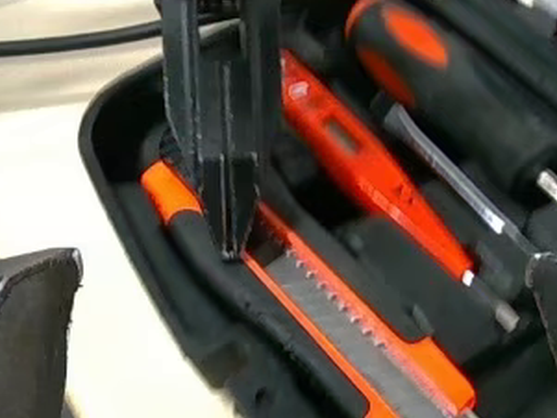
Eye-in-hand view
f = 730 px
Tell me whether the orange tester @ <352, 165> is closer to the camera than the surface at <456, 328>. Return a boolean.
false
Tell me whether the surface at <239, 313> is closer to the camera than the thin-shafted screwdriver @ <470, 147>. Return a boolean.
true
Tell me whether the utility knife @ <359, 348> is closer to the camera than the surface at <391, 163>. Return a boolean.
true
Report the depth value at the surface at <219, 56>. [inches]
roughly 7.9in
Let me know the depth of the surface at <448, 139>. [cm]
roughly 23.9cm
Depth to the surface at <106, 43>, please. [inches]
roughly 11.2in
